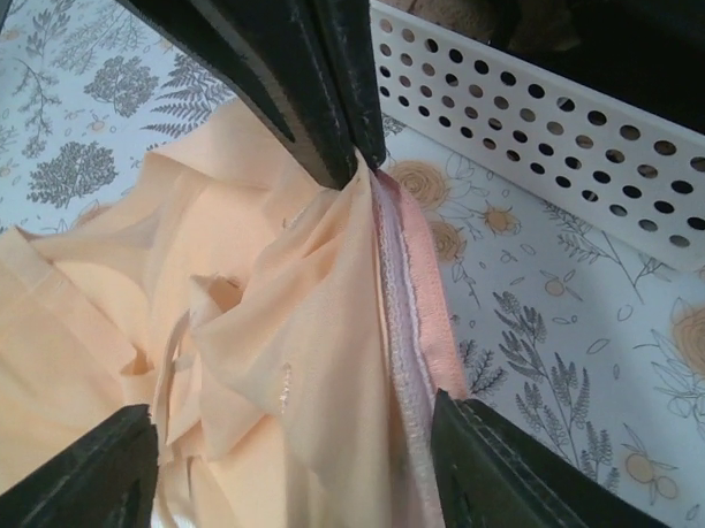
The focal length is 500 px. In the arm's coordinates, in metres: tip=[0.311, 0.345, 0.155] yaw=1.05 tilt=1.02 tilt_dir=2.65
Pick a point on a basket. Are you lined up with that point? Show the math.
Basket: at (666, 188)
Going straight down, the gripper lands at: (303, 431)
Offset right in the image: about 0.159 m
Offset up in the image: about 0.126 m
Image right, in the arm's axes = (cos(yaw), sin(yaw)) = (cos(1.05), sin(1.05)) = (0.498, 0.867)
Image up, in the arm's axes = (-sin(yaw), cos(yaw)) = (-0.867, 0.498)
Move = offset right * image right + offset up * image up = 0.159 * (0.498, 0.867) + 0.126 * (-0.867, 0.498) = (-0.030, 0.201) m
Goal = tip + move = (0.311, 0.345) + (-0.030, 0.201) = (0.281, 0.546) m
Length of the move = sqrt((-0.030)^2 + 0.201^2) = 0.203 m
Lined up (within 0.02 m)? 0.203 >= 0.02, so no
